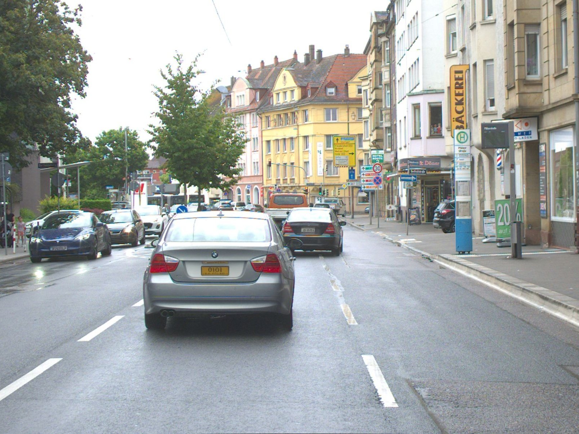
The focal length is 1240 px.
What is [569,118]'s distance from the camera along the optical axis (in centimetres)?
3412

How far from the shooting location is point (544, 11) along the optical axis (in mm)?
36127

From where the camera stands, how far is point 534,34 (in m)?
36.2

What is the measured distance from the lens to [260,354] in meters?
12.6

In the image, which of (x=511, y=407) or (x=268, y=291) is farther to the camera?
(x=268, y=291)

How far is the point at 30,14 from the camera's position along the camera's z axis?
156ft

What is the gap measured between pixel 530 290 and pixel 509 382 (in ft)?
34.8

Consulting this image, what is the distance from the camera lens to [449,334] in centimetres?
1460

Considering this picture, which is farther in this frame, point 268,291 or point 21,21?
point 21,21

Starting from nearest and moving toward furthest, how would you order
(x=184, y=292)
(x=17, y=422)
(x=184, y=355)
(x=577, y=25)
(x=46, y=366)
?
1. (x=17, y=422)
2. (x=46, y=366)
3. (x=184, y=355)
4. (x=184, y=292)
5. (x=577, y=25)

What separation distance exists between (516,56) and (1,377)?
29.4m

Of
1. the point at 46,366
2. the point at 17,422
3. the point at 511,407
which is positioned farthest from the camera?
the point at 46,366

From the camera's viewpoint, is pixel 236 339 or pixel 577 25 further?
pixel 577 25

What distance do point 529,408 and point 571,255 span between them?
21.0 metres

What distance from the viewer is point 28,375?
35.9 feet

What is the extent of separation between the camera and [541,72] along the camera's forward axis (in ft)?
125

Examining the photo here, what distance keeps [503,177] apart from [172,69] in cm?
1299

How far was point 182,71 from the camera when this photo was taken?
46007mm

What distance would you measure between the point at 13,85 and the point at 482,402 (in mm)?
37173

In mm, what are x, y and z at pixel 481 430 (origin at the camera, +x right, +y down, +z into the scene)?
(1343, 1484, 8687)

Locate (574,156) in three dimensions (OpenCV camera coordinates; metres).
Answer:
(8.19, -1.75, 35.64)

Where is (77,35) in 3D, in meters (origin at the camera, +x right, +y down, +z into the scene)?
(-7.89, -6.69, 46.08)

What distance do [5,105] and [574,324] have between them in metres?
30.7
